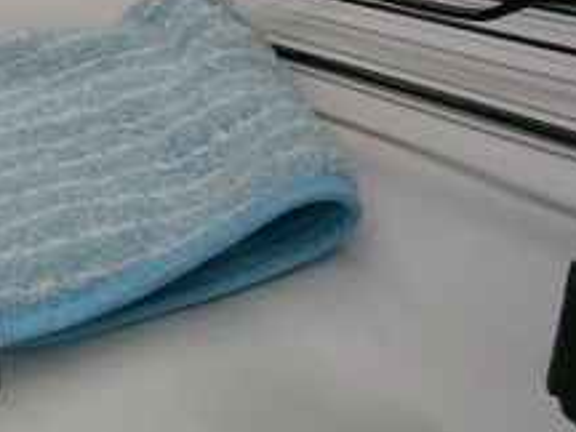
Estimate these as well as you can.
- How far from the camera would you say pixel (478,417) is in m? Answer in JSON.
- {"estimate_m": 0.139}
- Let me know whether pixel (132,62) is farther from the camera than 0.1 m. Answer in JSON.
- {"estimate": true}
- Say the depth of pixel (561,46). Report lengths in m. Answer in JSON.
- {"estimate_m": 0.231}
- Pixel (300,260) or pixel (196,36), farther from camera? Answer in JSON.
- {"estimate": "pixel (196,36)"}
- Compute the norm of the vector from pixel (300,265) to pixel (132,62). Report lengths in m. Answer in JSON.
- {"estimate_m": 0.111}
- Tell me how far into the scene pixel (254,100) sits, measured from the camera. Report lengths in m. Answer in JSON.
- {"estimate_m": 0.191}
- From this vantage point, how far off is pixel (300,265) in m? Answer in JSON.
- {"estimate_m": 0.173}
- Please compute the straight-line distance between pixel (196,36) and pixel (561,46). Report lengths in m. Answer in JSON.
- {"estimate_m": 0.136}
